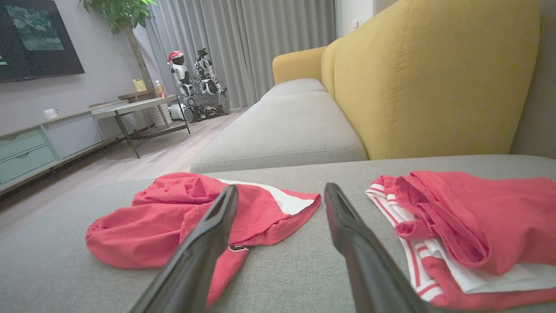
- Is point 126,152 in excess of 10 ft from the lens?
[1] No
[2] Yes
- 1
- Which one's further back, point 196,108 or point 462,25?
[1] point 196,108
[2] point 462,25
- 1
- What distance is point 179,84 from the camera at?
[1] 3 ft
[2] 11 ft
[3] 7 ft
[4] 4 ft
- 2
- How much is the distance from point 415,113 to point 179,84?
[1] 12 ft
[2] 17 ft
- 1
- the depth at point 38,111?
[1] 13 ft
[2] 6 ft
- 2
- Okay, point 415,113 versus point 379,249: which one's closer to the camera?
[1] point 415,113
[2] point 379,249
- 2
